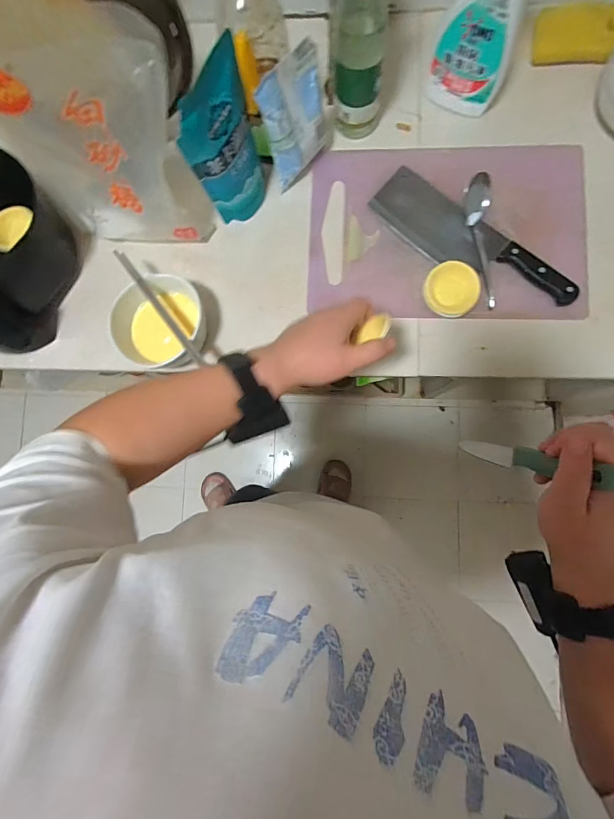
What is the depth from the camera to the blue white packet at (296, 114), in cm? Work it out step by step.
Edge pixels: (308, 38), (281, 191)
Real size across the line of sight ~ 19.7 cm
Apparent size = sqrt((308 - 281)**2 + (191 - 38)**2) = 155 px
Focal length ~ 380 px
Distance from the camera = focal length * real size / apparent size = 380 * 19.7 / 155 = 48.3 cm
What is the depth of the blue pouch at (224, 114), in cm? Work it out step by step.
Edge pixels: (213, 46), (253, 217)
Real size across the line of sight ~ 21.3 cm
Apparent size = sqrt((253 - 213)**2 + (217 - 46)**2) = 176 px
Distance from the camera = focal length * real size / apparent size = 380 * 21.3 / 176 = 46.0 cm
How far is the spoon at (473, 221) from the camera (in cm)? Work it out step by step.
Edge pixels: (482, 171), (487, 308)
Real size across the line of sight ~ 17.5 cm
Apparent size = sqrt((487 - 482)**2 + (308 - 171)**2) = 137 px
Distance from the camera = focal length * real size / apparent size = 380 * 17.5 / 137 = 48.5 cm
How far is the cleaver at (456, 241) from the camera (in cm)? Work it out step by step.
Edge pixels: (372, 209), (571, 281)
Real size across the line of sight ~ 28.1 cm
Apparent size = sqrt((571 - 372)**2 + (281 - 209)**2) = 212 px
Distance from the camera = focal length * real size / apparent size = 380 * 28.1 / 212 = 50.4 cm
